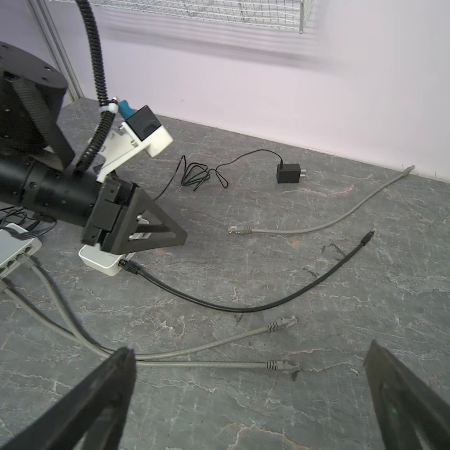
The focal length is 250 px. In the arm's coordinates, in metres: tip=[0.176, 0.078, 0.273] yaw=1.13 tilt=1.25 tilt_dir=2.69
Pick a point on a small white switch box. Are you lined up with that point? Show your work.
Small white switch box: at (99, 262)
Going straight down, the gripper lands at: (245, 442)
Offset right in the image ≈ -0.233 m
Offset up in the image ≈ 0.208 m
Image right, in the arm's axes = (cos(yaw), sin(yaw)) = (cos(1.13), sin(1.13)) = (0.427, 0.904)
Image up, in the arm's axes = (-sin(yaw), cos(yaw)) = (-0.904, 0.427)
Move = offset right × image right + offset up × image up = -0.233 × (0.427, 0.904) + 0.208 × (-0.904, 0.427) = (-0.288, -0.122) m
New position = tip + move = (0.176, 0.078) + (-0.288, -0.122) = (-0.112, -0.044) m
Distance to move = √((-0.288)² + (-0.122)²) = 0.313 m
Lined up (within 0.02 m)? 0.313 ≥ 0.02, so no
